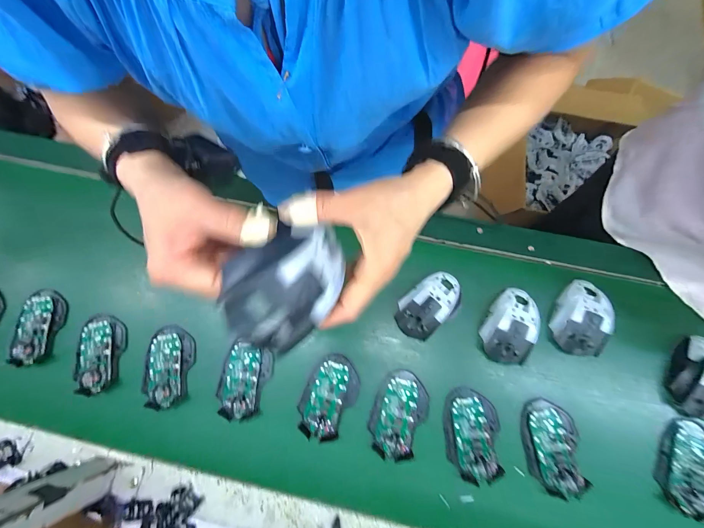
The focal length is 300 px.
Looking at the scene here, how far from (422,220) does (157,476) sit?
49.6 centimetres

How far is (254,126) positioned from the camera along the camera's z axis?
0.740 ft

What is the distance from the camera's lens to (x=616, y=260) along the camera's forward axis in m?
0.490

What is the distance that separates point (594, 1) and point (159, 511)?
0.654 m

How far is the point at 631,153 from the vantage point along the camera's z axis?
0.463 metres

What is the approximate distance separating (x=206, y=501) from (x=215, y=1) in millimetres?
536

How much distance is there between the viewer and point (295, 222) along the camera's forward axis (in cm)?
20.2

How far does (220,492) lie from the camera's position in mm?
405

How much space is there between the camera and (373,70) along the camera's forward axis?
188mm

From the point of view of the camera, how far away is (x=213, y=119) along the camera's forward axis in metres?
0.221

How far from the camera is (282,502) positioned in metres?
0.398

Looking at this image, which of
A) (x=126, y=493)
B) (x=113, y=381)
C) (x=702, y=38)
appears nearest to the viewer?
(x=126, y=493)

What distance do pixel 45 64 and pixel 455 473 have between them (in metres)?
0.576

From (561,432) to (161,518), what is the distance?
0.551 meters

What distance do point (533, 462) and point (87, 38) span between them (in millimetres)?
626

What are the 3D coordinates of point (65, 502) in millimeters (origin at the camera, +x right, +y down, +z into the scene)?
(-322, 268, 332)

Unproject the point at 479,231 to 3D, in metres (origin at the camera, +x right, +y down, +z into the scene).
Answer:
(0.215, -0.055, 0.500)

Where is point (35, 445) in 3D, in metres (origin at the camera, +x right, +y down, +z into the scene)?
(-0.452, 0.260, 0.422)

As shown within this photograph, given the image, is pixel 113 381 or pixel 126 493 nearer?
pixel 126 493

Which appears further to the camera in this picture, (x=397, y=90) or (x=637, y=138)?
(x=637, y=138)

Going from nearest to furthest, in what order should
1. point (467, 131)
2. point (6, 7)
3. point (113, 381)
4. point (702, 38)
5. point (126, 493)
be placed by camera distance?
point (6, 7) < point (467, 131) < point (126, 493) < point (113, 381) < point (702, 38)

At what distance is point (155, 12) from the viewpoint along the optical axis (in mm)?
159

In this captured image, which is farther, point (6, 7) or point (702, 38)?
point (702, 38)
